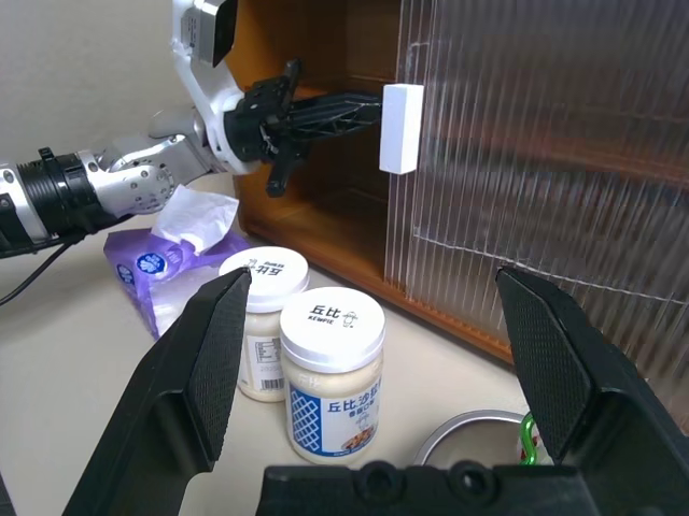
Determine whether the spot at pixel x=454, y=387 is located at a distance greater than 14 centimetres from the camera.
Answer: yes
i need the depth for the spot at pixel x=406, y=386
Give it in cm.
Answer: about 29.6 centimetres
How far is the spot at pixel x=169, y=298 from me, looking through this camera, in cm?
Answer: about 33.5 centimetres
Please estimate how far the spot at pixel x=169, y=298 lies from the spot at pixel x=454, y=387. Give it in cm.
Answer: about 22.5 centimetres
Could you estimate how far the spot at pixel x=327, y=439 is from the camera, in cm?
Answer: about 23.2 centimetres
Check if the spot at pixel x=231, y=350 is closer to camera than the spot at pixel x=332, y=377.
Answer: yes
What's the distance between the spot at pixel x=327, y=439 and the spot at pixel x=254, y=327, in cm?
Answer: about 7.6 centimetres
